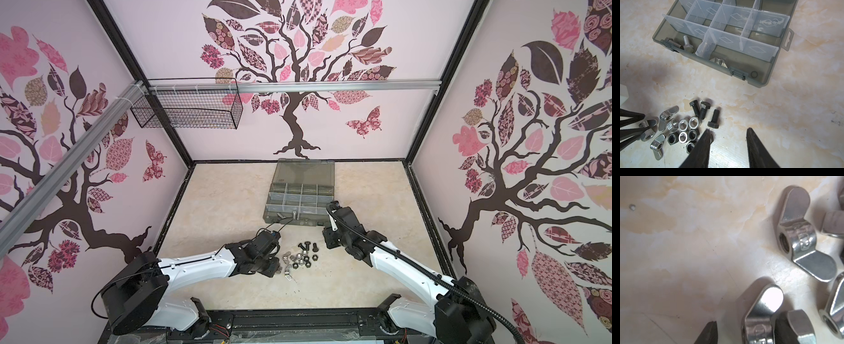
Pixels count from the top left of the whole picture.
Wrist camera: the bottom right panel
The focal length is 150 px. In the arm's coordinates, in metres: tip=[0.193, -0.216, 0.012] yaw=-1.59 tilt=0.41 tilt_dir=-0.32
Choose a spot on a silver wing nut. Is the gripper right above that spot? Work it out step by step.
Silver wing nut: pixel (757, 332)
Where the gripper would land: (743, 331)
Gap right in the image: about 0.007 m
Gap up in the image: about 0.003 m
Image right, in the arm's axes = (cos(yaw), sin(yaw)) = (cos(-1.59), sin(-1.59)) = (-0.019, -1.000)
Image up, in the arm's axes = (-sin(yaw), cos(yaw)) = (1.000, -0.019)
Move = gap right * image right + gap up * image up = 0.007 * (-0.019, -1.000) + 0.003 * (1.000, -0.019) = (0.003, -0.007) m
Target = tip + move = (0.193, -0.216) + (0.003, -0.007) = (0.196, -0.223) m
Distance to move = sqrt(0.003^2 + (-0.007)^2) = 0.008 m
Lined up (within 0.02 m)? 0.008 < 0.02, so yes
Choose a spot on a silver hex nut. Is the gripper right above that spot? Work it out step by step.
Silver hex nut: pixel (803, 330)
Where the gripper would land: (743, 331)
Gap right in the image: about 0.032 m
Gap up in the image: about 0.006 m
Image right, in the arm's axes = (cos(yaw), sin(yaw)) = (cos(-1.59), sin(-1.59)) = (-0.019, -1.000)
Image up, in the arm's axes = (-sin(yaw), cos(yaw)) = (1.000, -0.019)
Move = gap right * image right + gap up * image up = 0.032 * (-0.019, -1.000) + 0.006 * (1.000, -0.019) = (0.005, -0.032) m
Target = tip + move = (0.193, -0.216) + (0.005, -0.032) = (0.198, -0.248) m
Distance to move = sqrt(0.005^2 + (-0.032)^2) = 0.032 m
Lined up (within 0.02 m)? 0.032 >= 0.02, so no
